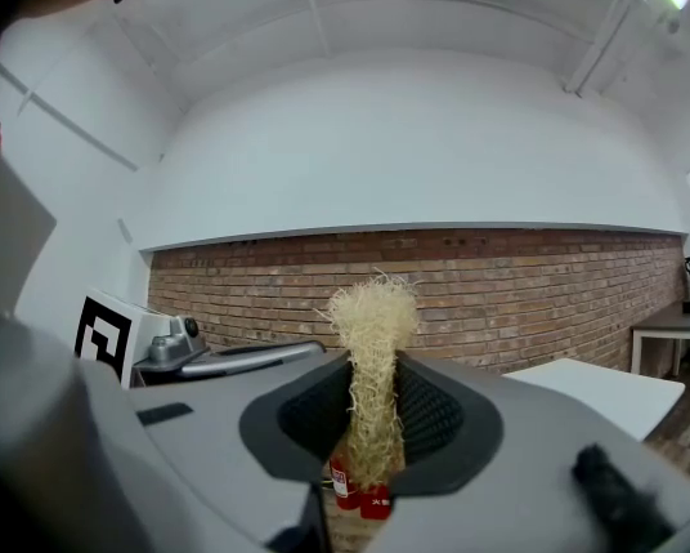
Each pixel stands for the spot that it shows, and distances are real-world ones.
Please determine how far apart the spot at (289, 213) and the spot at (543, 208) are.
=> My estimate is 130.1 centimetres.
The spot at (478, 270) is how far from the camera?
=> 81.5 centimetres or so.
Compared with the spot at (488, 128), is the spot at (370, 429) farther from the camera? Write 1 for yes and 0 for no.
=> 0
